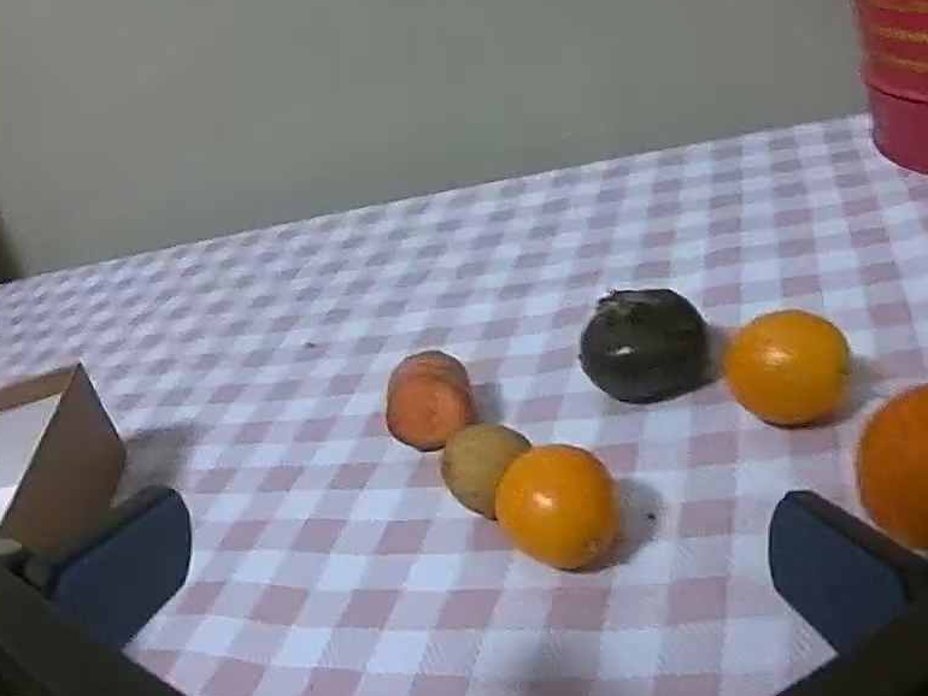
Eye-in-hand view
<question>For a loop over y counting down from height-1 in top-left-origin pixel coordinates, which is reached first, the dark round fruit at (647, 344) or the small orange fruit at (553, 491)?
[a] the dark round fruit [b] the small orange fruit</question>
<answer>b</answer>
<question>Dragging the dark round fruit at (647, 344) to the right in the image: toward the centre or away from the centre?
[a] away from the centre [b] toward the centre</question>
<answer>a</answer>
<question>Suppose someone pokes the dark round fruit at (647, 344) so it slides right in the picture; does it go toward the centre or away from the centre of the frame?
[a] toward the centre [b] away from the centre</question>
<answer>b</answer>
